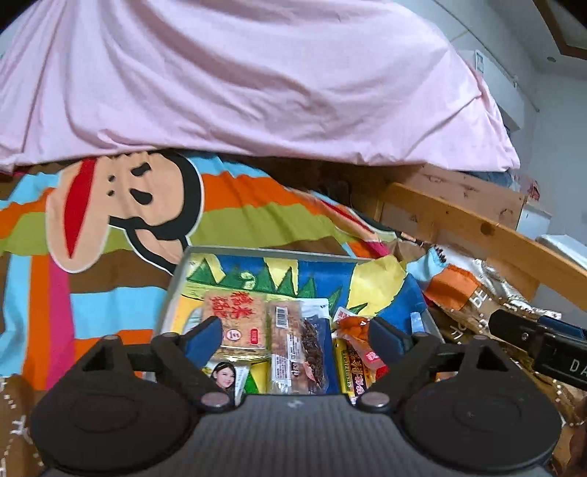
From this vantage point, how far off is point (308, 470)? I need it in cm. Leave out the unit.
3.8

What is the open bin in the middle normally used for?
It is used for holding and carrying small items together.

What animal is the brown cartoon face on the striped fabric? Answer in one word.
Monkey

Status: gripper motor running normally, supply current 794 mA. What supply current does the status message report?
794 mA

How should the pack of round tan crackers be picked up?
Grip it gently by the edges of its wrapper so the contents don't get crushed.

